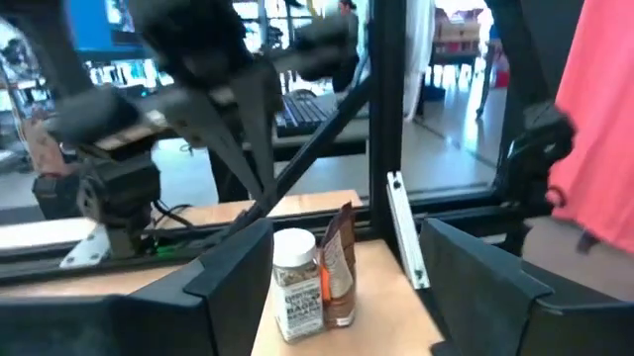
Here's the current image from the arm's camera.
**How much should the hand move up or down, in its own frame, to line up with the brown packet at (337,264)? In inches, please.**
5 in down

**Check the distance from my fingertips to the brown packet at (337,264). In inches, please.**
approximately 8 in

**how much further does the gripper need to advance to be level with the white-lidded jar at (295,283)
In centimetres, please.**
approximately 14 cm

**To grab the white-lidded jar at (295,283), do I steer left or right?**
left

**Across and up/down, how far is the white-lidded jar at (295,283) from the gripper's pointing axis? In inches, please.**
1 in left, 5 in down

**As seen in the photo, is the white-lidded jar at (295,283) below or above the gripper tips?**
below

